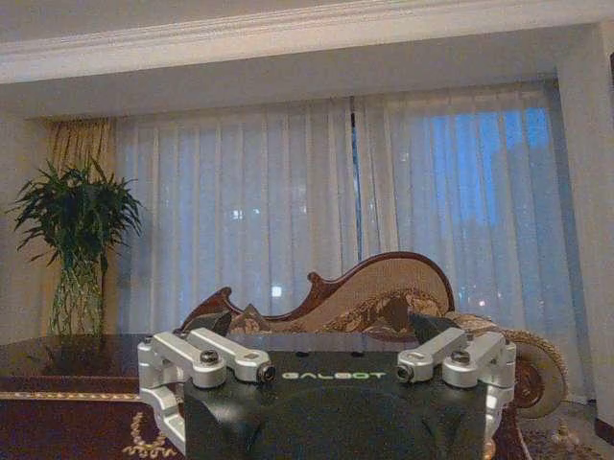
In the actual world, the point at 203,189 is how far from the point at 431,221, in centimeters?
187.1 cm

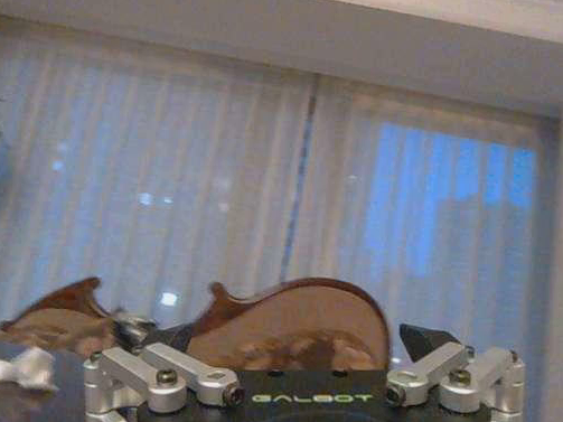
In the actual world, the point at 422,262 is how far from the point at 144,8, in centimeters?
212.3 cm

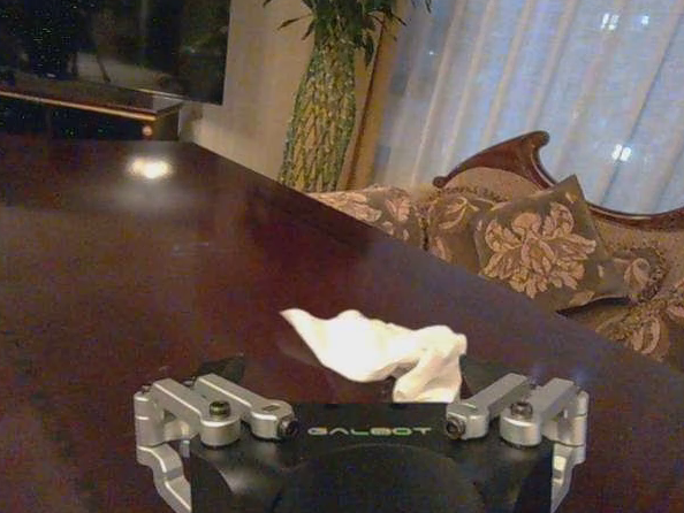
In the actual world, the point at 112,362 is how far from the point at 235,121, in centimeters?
268.9 cm

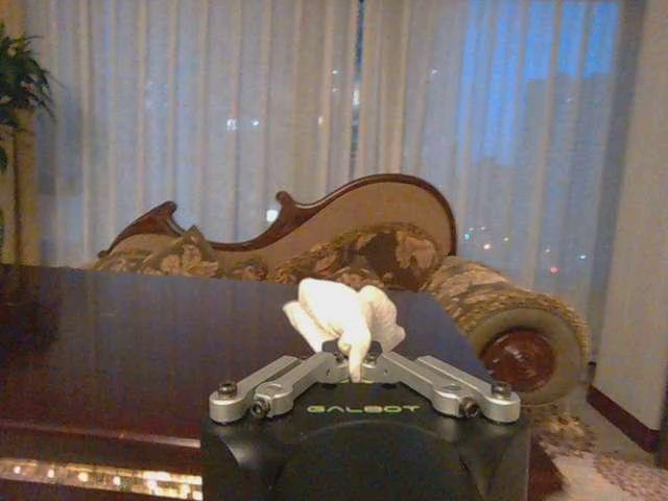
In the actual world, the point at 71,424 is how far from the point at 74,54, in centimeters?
302.4 cm

